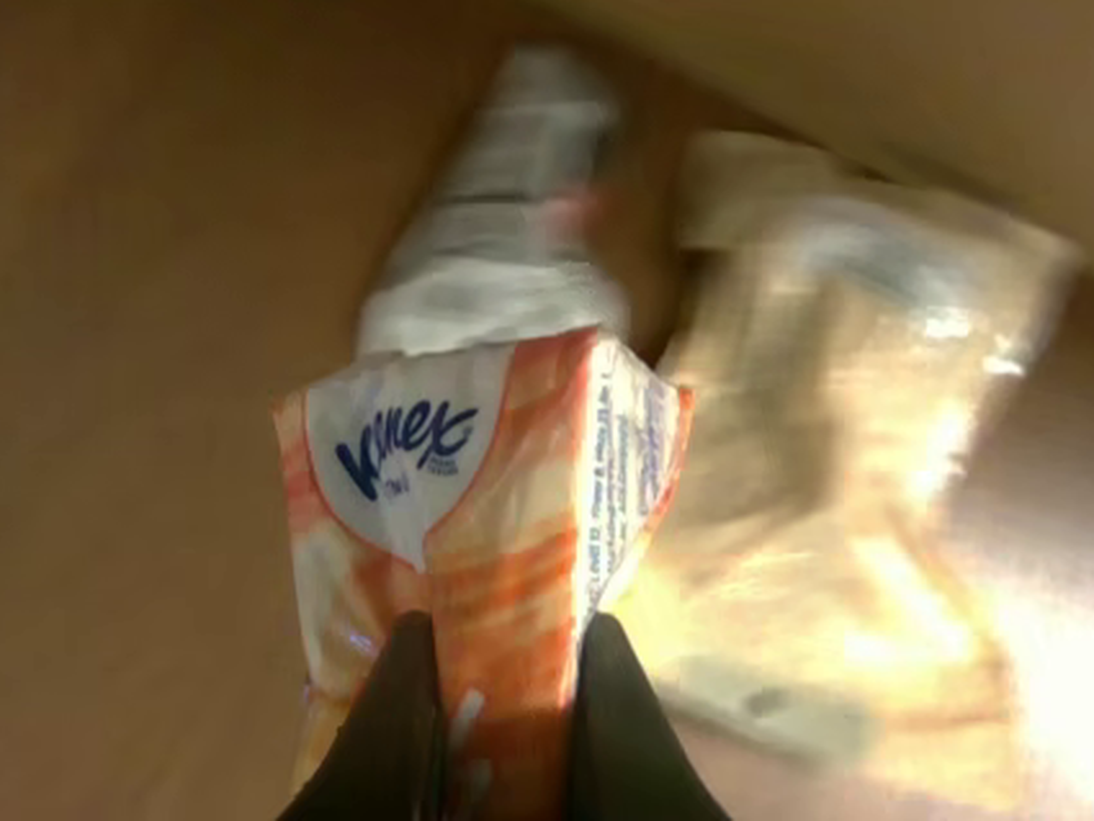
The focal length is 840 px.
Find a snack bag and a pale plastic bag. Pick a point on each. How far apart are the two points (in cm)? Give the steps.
Snack bag: pixel (482, 459), depth ~ 8.5 cm
Pale plastic bag: pixel (879, 294), depth ~ 30.4 cm
Difference across the image ~ 14.2 cm
Depth difference = 30.4 - 8.5 = 21.9 cm
Total distance = sqrt(difference across the image**2 + depth difference**2) = sqrt(14.2**2 + 21.9**2) = 26.1 cm
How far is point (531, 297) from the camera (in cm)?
28.9
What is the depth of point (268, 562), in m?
0.279
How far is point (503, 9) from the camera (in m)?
0.344
